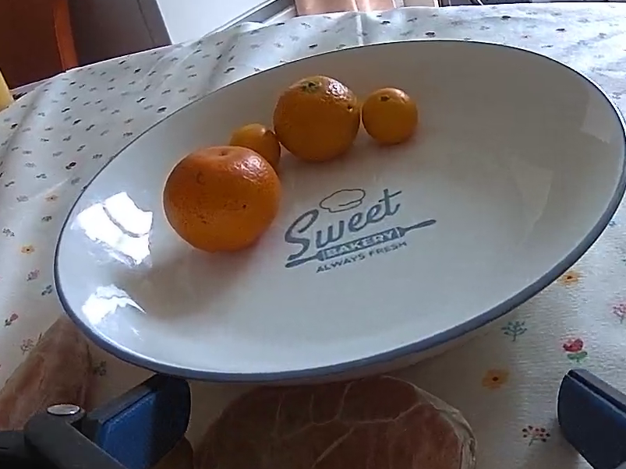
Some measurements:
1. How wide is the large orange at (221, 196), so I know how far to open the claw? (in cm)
about 4.4 centimetres
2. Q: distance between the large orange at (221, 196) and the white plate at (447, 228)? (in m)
about 0.081 metres
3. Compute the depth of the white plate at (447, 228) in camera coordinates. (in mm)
about 207 millimetres
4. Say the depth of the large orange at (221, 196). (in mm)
about 201 millimetres
